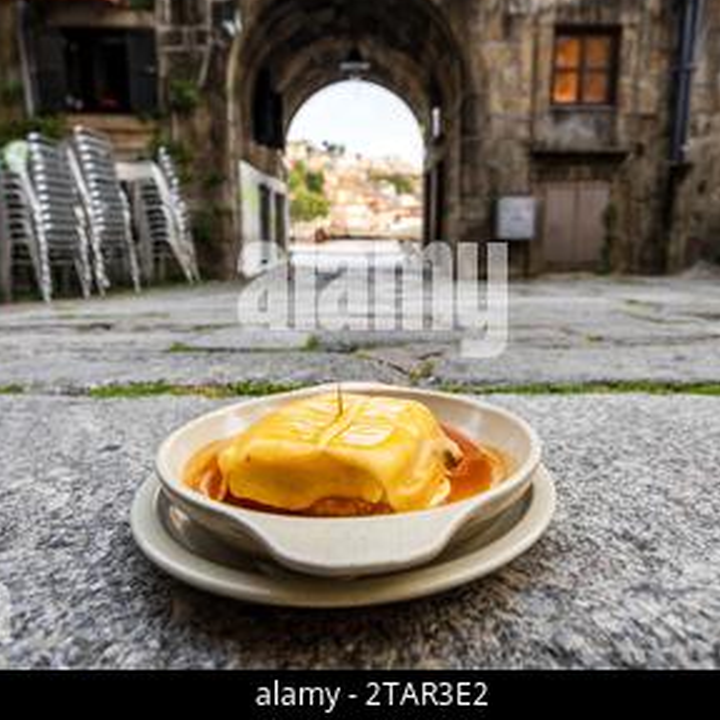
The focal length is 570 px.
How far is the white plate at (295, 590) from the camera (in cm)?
43.4
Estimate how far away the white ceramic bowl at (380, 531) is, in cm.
41.5
